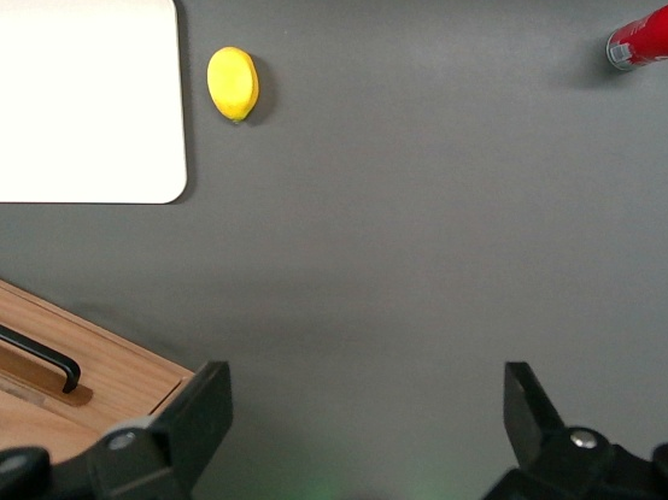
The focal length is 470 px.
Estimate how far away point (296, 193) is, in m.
0.603
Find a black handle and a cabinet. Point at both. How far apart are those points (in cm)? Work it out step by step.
Black handle: pixel (45, 354), depth ≈ 49.8 cm
Cabinet: pixel (109, 378), depth ≈ 55.6 cm
Difference in the image plane ≈ 5.8 cm
Depth difference = 55.6 − 49.8 = 5.8 cm
Distance = √(difference in the image plane² + depth difference²) = √(5.8² + 5.8²) = 8.2 cm
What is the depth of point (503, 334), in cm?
63.3
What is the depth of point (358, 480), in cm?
67.0
